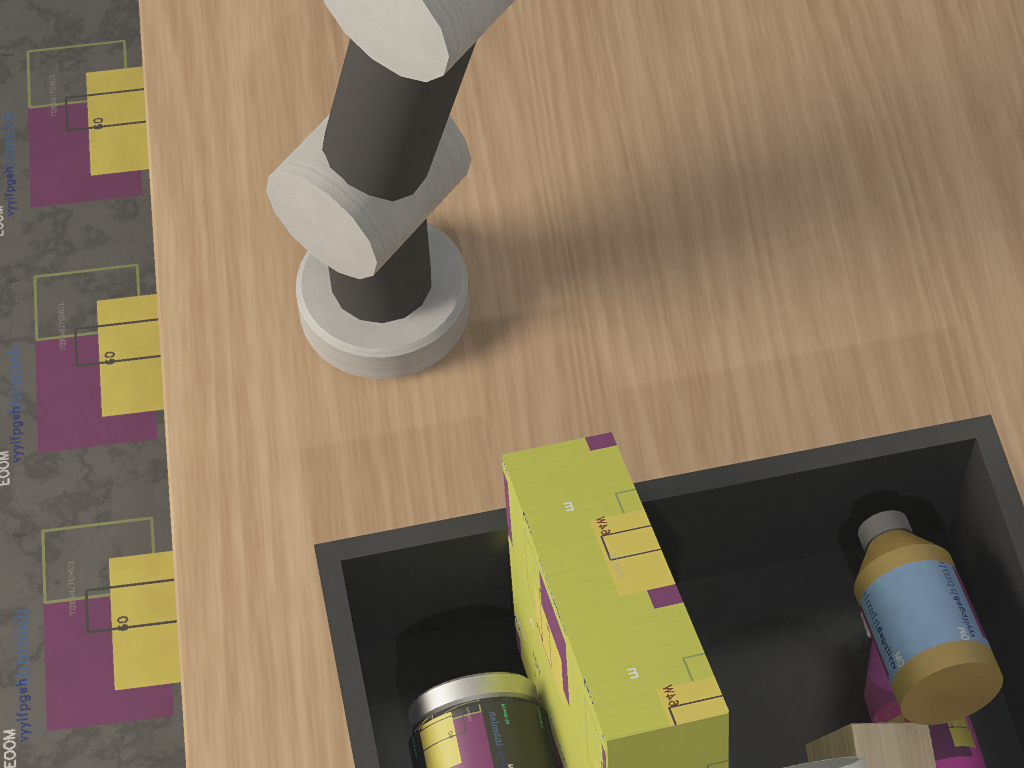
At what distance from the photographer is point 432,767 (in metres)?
1.319

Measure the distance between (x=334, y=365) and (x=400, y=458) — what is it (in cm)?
8.0

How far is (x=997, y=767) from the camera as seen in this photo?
141.3cm

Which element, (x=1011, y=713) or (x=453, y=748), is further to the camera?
(x=1011, y=713)

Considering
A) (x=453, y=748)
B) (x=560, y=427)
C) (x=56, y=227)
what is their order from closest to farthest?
(x=453, y=748) < (x=560, y=427) < (x=56, y=227)

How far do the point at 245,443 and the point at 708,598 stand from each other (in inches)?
12.29

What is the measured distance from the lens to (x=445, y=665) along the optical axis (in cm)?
145.2

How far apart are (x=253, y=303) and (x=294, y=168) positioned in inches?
7.68

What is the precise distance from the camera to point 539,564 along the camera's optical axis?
50.22 inches

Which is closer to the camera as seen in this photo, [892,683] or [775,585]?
[892,683]

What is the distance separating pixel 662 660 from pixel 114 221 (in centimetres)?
162.0

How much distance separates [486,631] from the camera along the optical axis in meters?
1.463

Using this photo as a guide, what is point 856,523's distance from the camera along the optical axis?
4.782 ft

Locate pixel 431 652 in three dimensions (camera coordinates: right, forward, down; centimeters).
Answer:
(-4.9, 145.7, 16.3)

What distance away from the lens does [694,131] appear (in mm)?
1656

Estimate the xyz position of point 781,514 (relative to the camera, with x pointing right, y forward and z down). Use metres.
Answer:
(0.160, 1.425, 0.077)

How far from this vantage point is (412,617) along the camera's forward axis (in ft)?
4.730
